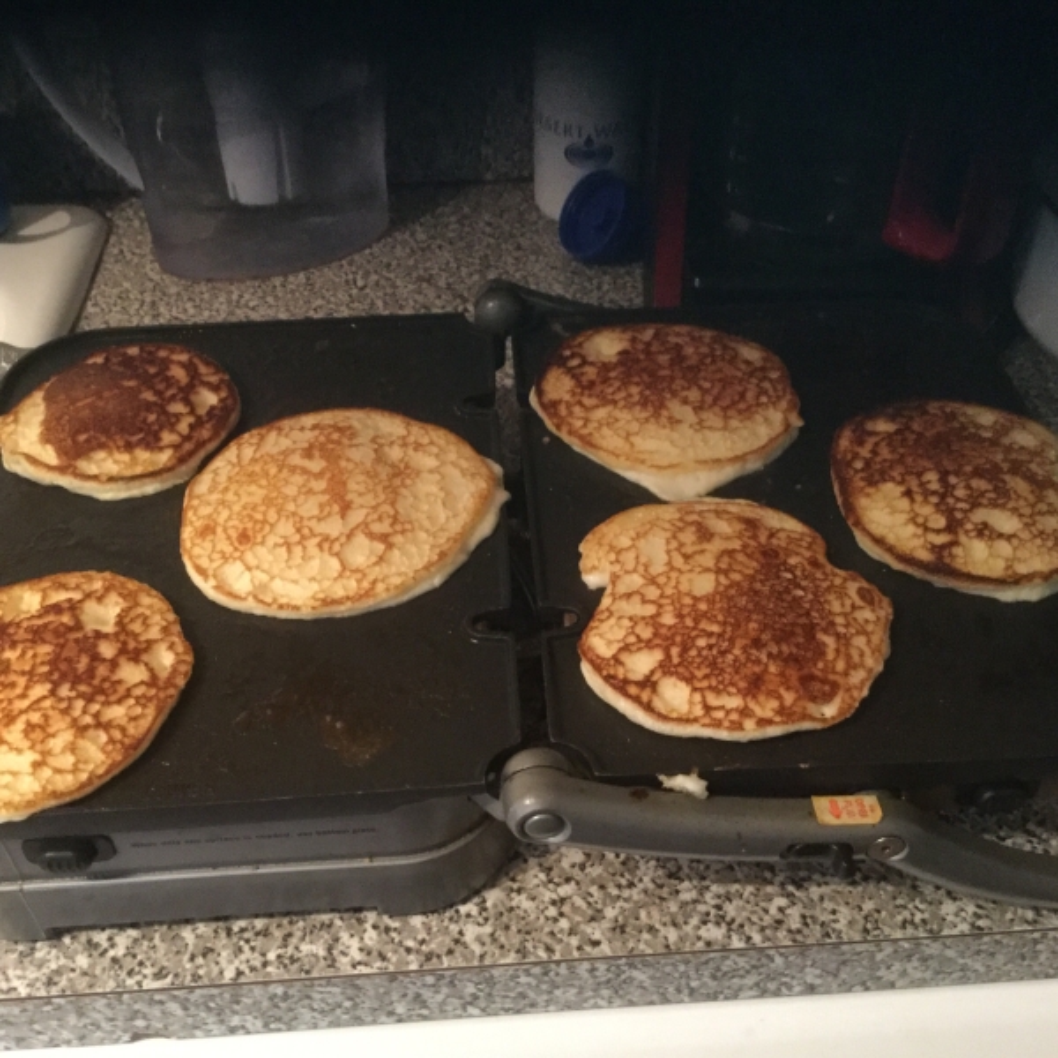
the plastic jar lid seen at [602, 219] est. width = 5 cm.
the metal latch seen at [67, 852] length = 3 cm.
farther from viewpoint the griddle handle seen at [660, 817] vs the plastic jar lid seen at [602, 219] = The plastic jar lid.
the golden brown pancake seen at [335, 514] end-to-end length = 14 cm.
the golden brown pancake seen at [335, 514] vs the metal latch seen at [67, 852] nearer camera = The metal latch.
